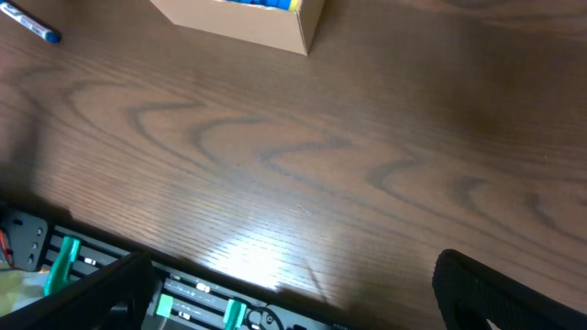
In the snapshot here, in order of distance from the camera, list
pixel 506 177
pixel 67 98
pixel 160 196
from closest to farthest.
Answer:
pixel 506 177
pixel 160 196
pixel 67 98

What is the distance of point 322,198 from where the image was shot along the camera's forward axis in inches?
14.23

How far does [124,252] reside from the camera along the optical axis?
1.235 ft

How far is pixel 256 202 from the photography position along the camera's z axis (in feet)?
1.223

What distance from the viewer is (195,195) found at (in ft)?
1.260

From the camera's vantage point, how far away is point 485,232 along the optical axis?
0.334 meters

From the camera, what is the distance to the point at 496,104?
33.9cm

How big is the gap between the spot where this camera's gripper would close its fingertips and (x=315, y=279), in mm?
285

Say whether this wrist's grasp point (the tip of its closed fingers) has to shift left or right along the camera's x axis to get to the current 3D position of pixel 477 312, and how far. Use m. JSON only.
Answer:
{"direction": "right", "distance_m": 0.045}

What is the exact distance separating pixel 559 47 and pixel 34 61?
0.684 metres

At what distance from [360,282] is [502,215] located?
177 mm

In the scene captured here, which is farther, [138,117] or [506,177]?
[138,117]

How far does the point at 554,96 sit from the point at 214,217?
0.422 metres

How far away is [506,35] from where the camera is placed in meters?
0.342

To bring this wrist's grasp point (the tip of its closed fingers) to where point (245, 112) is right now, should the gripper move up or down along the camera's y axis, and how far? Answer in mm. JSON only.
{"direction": "up", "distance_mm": 101}

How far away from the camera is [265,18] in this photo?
30.9cm

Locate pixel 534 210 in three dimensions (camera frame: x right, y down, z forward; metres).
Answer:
(0.271, 0.052, 0.328)

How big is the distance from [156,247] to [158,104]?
0.190 metres

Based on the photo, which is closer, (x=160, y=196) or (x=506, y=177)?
(x=506, y=177)

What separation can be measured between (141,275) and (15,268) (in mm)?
432

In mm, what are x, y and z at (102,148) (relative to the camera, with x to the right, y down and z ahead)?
(-259, -22, 407)

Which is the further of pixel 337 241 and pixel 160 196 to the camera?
pixel 160 196

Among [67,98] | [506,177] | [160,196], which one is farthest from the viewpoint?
[67,98]

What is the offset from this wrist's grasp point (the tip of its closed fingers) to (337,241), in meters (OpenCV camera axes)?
(0.057, 0.058, 0.262)

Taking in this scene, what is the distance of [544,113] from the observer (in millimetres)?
332

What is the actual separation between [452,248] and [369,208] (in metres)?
0.103

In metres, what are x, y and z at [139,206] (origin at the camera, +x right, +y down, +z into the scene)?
(-0.201, 0.057, 0.394)
